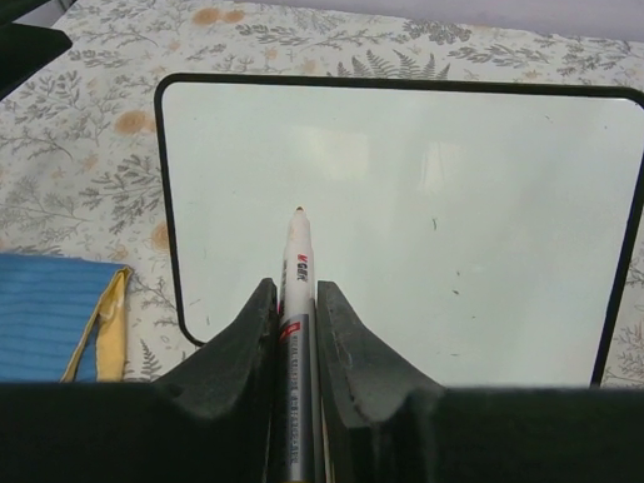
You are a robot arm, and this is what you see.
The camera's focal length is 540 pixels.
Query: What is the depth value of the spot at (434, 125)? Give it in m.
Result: 0.310 metres.
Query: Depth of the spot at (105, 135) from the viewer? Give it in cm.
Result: That's 61.4 centimetres.
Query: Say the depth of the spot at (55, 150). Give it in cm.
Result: 61.2 centimetres or so.
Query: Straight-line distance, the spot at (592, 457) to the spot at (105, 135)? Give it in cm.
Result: About 65.5 centimetres, straight-line.
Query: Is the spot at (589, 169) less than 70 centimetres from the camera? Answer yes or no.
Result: Yes.
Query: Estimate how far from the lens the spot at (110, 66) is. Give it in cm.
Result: I'd estimate 68.7 centimetres.
